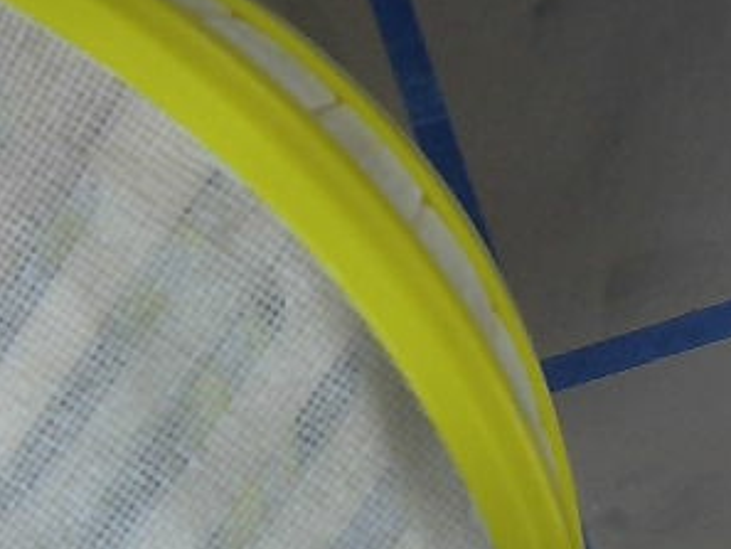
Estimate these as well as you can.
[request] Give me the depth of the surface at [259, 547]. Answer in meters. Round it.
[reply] Approximately 0.16 m
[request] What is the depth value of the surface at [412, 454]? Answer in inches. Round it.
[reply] Approximately 6 in
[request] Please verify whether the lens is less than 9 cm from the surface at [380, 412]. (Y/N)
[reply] N
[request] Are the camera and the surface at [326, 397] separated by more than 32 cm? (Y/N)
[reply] N
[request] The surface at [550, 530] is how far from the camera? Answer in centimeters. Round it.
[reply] Approximately 12 cm
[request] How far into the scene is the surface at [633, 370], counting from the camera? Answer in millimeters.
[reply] Approximately 306 mm
